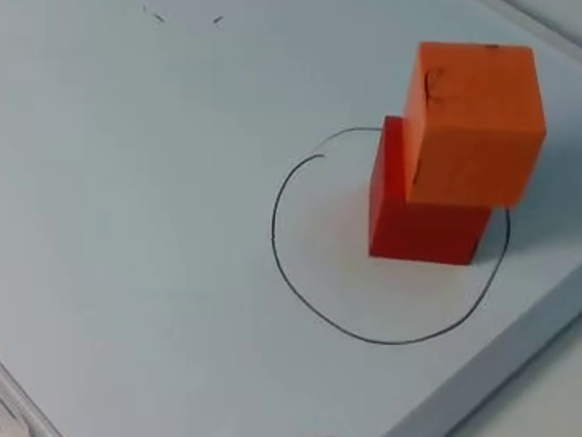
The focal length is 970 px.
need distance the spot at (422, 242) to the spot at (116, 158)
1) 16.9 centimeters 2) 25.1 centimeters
1
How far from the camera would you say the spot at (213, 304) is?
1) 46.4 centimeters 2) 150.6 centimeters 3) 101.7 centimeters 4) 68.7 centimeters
1
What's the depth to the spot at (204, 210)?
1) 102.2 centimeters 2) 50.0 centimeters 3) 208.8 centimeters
2
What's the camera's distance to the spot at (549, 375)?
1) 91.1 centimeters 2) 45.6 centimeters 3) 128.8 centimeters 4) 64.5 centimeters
2
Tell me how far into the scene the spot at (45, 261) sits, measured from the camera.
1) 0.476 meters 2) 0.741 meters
1
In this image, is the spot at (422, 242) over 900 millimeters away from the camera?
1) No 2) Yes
1
